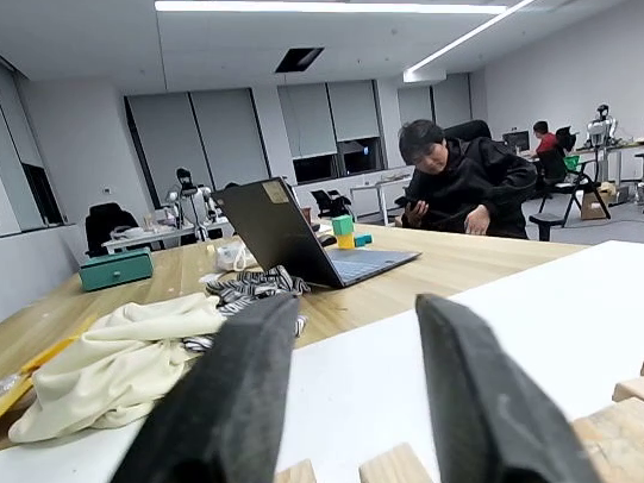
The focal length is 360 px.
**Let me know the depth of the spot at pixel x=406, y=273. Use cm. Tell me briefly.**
About 67.3 cm from the camera.

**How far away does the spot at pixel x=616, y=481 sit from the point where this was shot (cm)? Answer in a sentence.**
The spot at pixel x=616, y=481 sits about 15.9 cm away.

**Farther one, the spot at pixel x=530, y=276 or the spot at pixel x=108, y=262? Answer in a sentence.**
I think the spot at pixel x=108, y=262.

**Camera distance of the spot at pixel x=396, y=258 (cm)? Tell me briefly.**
Estimated at 75.9 cm.

